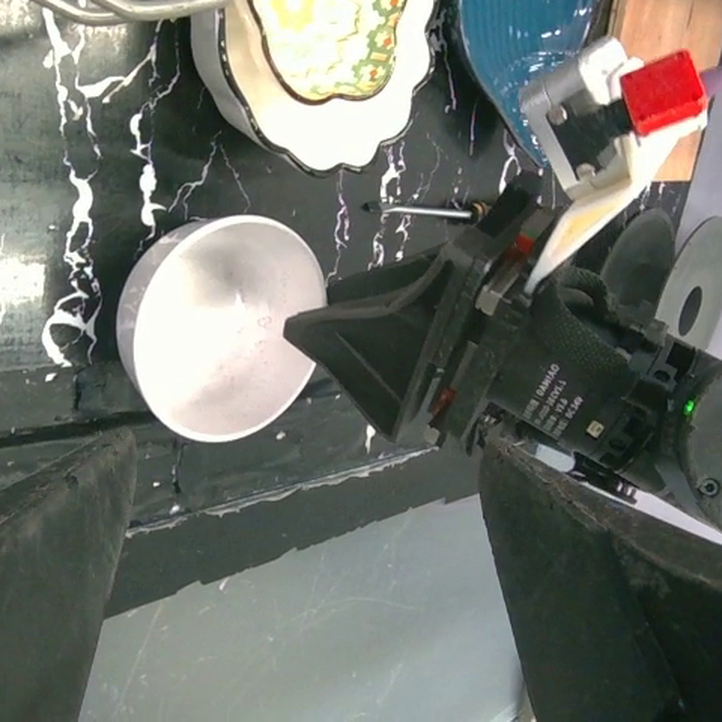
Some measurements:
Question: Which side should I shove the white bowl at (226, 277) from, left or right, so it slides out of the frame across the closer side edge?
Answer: Right.

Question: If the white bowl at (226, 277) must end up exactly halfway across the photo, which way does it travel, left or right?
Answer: Right.

